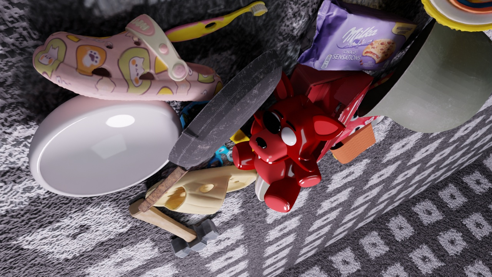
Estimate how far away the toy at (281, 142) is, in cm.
57.4
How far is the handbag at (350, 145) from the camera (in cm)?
88.4
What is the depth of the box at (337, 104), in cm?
63.9
